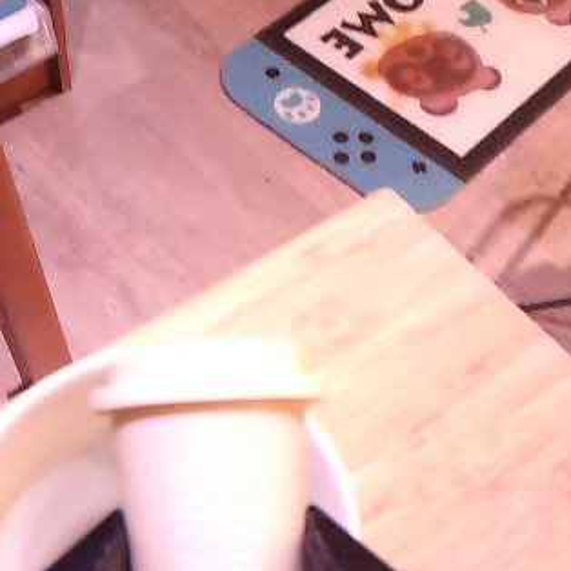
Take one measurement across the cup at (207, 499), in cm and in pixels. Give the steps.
Physical size ~ 2.6 cm
Endpoints: (124, 508), (305, 490)
Size in pixels = sqrt((305 - 124)**2 + (508 - 490)**2) = 182 px
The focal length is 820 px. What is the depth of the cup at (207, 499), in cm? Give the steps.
Distance from the camera = focal length * physical size / size in pixels = 820 * 2.6 / 182 = 11.7 cm
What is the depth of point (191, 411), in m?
0.11
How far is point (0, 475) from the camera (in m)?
0.17
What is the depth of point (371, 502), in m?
0.25
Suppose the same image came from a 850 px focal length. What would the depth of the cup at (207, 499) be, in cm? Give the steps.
Distance from the camera = focal length * physical size / size in pixels = 850 * 2.6 / 182 = 12.1 cm
